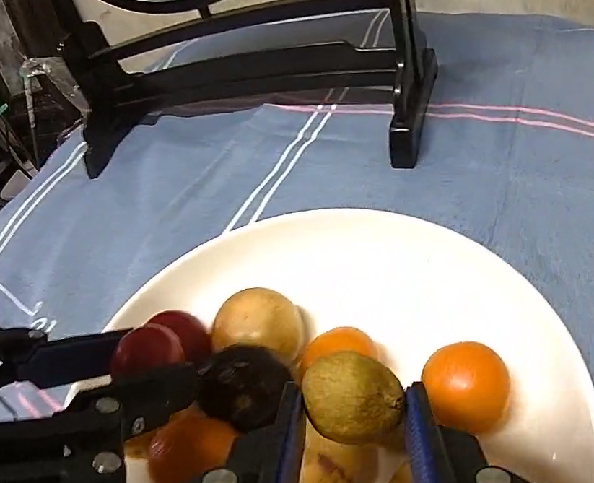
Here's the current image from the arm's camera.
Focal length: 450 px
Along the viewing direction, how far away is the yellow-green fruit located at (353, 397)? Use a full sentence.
The distance from the camera to the yellow-green fruit located at (353, 397) comes out to 0.102m.
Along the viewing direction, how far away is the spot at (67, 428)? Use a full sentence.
The distance from the camera to the spot at (67, 428) comes out to 0.095m.
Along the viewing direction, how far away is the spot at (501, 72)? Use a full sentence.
The distance from the camera to the spot at (501, 72) comes out to 0.334m.
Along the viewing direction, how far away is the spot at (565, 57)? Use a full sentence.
The distance from the camera to the spot at (565, 57) comes out to 0.319m.
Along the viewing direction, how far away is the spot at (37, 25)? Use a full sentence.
The distance from the camera to the spot at (37, 25) comes out to 1.173m.
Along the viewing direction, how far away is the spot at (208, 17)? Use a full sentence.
The distance from the camera to the spot at (208, 17) comes out to 0.351m.
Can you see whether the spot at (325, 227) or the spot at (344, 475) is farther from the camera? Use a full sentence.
As for the spot at (325, 227) and the spot at (344, 475), the farther away is the spot at (325, 227).
